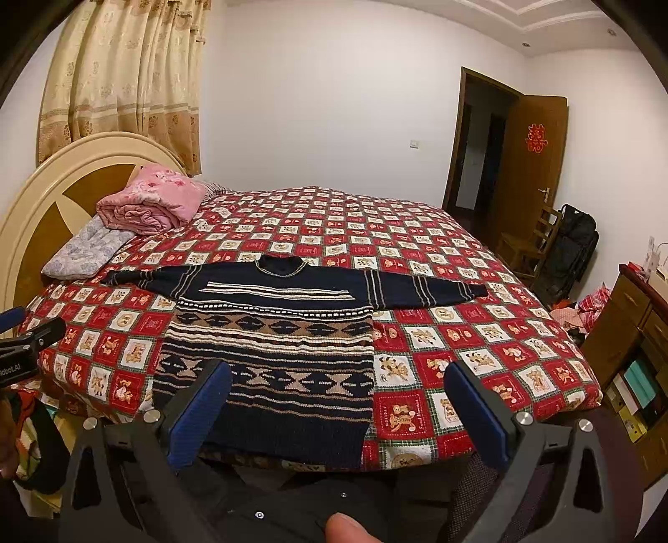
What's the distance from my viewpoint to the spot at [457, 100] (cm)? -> The camera is 190.8 centimeters from the spot at [457, 100].
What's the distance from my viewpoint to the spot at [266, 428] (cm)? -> The camera is 35.9 centimeters from the spot at [266, 428].
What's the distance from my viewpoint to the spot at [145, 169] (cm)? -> The camera is 106.3 centimeters from the spot at [145, 169].
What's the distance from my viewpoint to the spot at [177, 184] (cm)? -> The camera is 106.9 centimeters from the spot at [177, 184].
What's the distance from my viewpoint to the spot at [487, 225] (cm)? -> The camera is 282.5 centimeters from the spot at [487, 225].
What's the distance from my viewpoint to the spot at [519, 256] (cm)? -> The camera is 192.4 centimeters from the spot at [519, 256].
